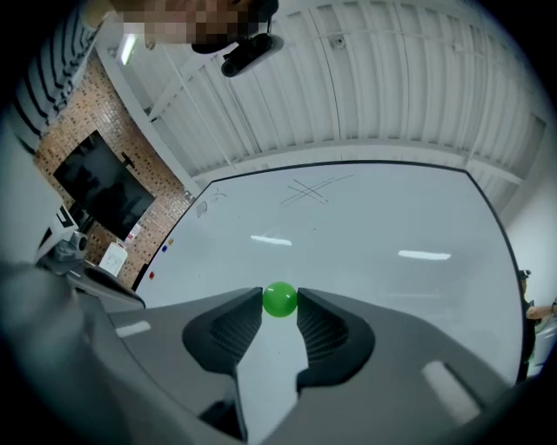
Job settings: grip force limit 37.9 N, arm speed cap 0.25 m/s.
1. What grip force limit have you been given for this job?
37.9 N
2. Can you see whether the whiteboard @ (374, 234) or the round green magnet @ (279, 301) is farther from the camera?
The whiteboard
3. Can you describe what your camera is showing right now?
I see my gripper fingers around a small green ball-like object in front of a large whiteboard, with a white ribbed ceiling above and a dark screen on a brick-patterned wall to the left.
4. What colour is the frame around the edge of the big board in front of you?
The frame around the board is black.
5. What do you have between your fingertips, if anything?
A small round green object.
